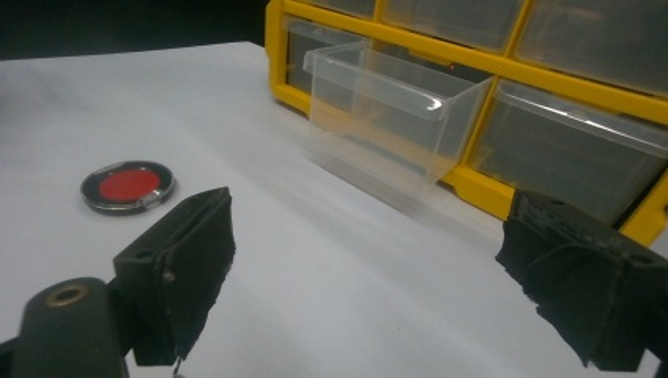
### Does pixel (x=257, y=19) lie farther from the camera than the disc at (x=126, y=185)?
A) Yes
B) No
A

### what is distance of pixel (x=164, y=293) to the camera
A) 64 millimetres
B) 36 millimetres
A

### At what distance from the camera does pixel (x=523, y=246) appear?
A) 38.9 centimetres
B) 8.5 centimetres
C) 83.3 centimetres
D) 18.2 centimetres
B

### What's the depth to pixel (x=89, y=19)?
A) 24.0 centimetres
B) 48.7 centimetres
B

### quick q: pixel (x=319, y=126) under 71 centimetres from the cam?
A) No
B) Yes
B

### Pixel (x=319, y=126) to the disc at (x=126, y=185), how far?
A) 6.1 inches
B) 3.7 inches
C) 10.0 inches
A

